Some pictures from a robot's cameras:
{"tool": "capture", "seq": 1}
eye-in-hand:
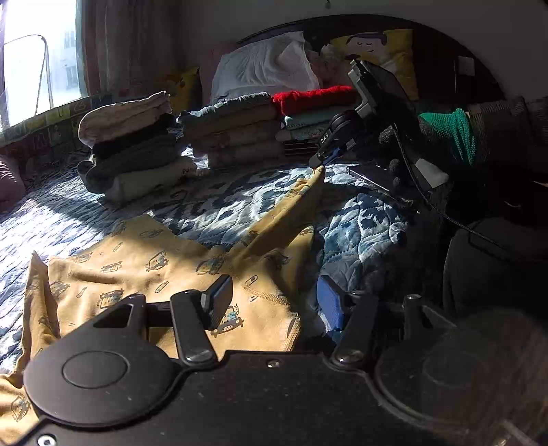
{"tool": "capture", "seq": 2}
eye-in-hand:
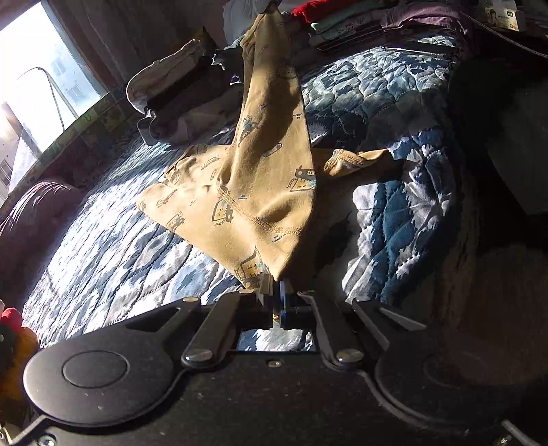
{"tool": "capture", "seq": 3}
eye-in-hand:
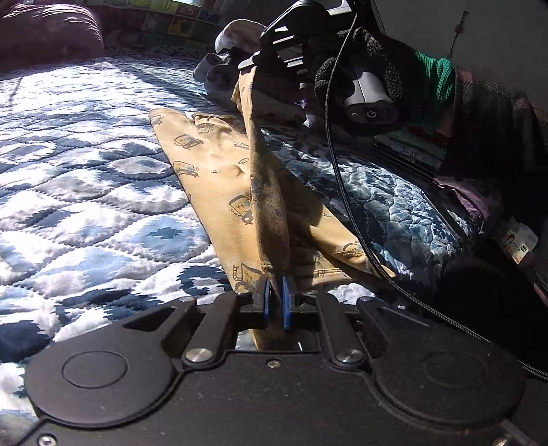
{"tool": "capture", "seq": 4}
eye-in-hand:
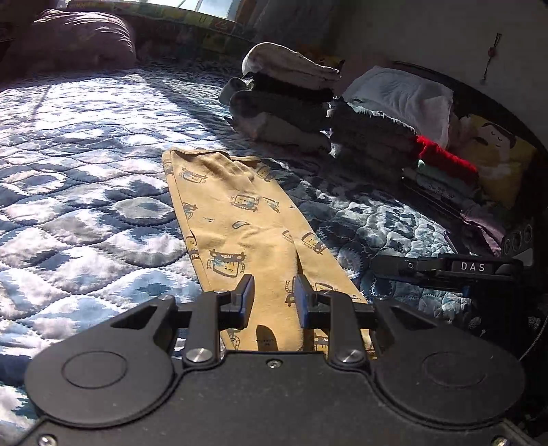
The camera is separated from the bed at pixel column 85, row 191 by 20 cm.
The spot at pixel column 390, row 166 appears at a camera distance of 62 cm.
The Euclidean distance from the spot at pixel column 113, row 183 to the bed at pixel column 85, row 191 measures 4 cm.
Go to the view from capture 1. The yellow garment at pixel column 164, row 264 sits 27 cm from the camera.
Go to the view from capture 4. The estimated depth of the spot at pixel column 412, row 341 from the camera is 6 cm.
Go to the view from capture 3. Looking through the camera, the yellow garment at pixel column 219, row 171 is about 24 cm away.
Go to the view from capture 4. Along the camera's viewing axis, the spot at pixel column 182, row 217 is 23 cm out.
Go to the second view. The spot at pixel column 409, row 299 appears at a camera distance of 13 cm.
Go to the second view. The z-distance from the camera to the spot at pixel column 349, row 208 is 19 cm.
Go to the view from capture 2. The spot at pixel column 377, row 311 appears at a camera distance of 8 cm.
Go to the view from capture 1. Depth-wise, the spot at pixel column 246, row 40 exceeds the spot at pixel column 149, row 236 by 94 cm.
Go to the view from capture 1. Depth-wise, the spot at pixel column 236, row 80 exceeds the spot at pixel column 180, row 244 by 67 cm.
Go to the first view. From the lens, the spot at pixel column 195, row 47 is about 159 cm away.
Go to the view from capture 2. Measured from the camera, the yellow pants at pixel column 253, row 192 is 21 cm away.
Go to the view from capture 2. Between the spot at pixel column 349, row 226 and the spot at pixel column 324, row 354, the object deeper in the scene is the spot at pixel column 349, row 226.
